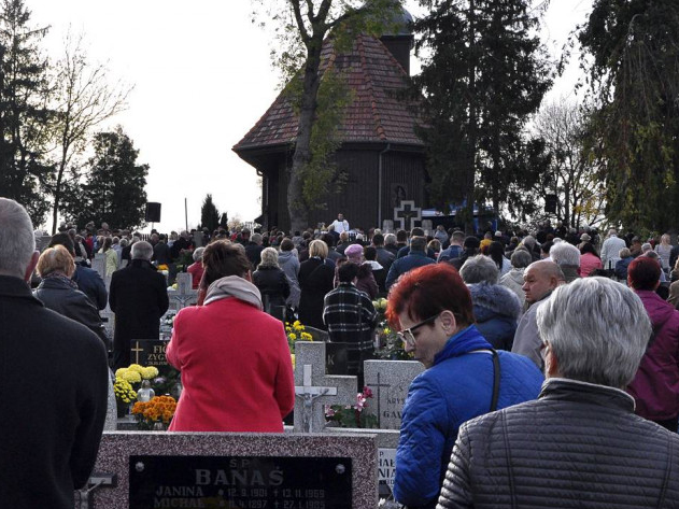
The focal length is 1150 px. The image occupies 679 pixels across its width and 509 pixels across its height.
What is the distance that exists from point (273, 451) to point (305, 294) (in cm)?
1071

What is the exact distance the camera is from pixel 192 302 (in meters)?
18.2

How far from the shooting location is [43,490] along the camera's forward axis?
3.38 m

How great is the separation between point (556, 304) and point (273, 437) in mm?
2112

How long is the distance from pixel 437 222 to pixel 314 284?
91.6 ft

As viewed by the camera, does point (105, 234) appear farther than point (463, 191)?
No

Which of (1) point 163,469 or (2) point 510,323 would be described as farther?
(2) point 510,323

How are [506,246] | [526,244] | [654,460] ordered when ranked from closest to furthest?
[654,460] < [526,244] < [506,246]

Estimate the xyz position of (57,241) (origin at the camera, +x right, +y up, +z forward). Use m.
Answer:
(-2.63, 0.12, 10.70)

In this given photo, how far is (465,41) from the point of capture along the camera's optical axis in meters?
43.4

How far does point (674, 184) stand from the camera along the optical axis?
26.5 meters

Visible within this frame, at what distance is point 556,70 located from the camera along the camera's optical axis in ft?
141

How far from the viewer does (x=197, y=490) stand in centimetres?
513

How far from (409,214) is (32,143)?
72.6 ft

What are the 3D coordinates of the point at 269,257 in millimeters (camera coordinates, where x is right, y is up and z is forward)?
(-844, -39, 13888)

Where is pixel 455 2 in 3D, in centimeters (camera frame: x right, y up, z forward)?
(438, 950, 4334)

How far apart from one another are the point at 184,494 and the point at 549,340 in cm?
238

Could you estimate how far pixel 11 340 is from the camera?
11.1 feet

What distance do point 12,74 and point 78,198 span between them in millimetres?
9209

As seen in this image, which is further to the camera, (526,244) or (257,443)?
(526,244)

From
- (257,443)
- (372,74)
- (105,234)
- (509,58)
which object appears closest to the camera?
(257,443)

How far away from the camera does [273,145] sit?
5152cm

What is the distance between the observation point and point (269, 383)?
5.74 metres
